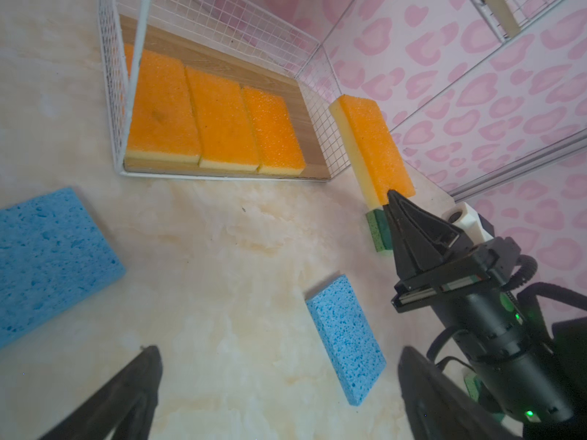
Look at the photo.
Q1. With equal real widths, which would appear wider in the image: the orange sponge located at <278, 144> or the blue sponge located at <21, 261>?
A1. The blue sponge

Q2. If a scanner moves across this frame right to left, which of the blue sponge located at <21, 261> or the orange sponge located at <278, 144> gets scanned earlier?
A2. The orange sponge

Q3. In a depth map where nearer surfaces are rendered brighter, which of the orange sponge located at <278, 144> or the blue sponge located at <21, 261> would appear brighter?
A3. The blue sponge

